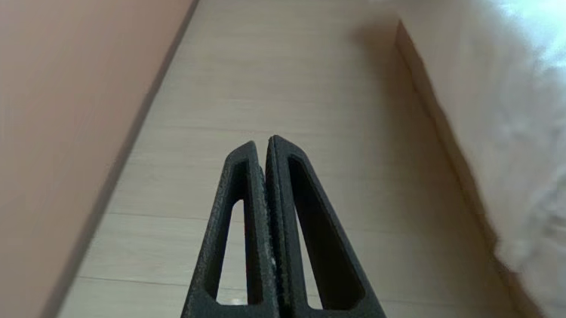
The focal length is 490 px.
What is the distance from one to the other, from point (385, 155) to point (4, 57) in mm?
965

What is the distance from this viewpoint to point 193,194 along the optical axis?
115.4cm

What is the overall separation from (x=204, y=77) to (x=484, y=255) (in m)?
1.027

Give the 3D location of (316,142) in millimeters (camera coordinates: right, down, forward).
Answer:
(88, -44, 1377)

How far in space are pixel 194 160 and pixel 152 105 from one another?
32.0cm

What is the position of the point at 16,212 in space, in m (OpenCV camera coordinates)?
(-0.410, 0.083, 0.702)

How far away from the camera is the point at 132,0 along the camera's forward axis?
124.6 cm

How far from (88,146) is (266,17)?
1349 millimetres

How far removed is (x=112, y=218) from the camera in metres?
1.060

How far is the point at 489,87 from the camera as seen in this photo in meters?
0.723

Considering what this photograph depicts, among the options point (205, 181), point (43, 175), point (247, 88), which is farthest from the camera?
point (247, 88)

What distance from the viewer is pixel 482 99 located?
743mm

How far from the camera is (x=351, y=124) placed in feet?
4.805

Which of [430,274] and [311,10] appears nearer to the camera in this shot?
[430,274]

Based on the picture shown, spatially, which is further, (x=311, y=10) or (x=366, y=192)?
(x=311, y=10)

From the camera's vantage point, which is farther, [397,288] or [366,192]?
[366,192]

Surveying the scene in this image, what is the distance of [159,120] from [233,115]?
22.1 cm

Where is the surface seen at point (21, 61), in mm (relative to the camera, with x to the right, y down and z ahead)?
(-396, -149, 701)

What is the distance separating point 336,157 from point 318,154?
48 millimetres

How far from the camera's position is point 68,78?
2.860 ft

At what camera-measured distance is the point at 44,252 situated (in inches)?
31.56

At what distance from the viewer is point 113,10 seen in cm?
110.3

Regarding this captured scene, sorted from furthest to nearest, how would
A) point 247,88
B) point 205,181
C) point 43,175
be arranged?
point 247,88 → point 205,181 → point 43,175
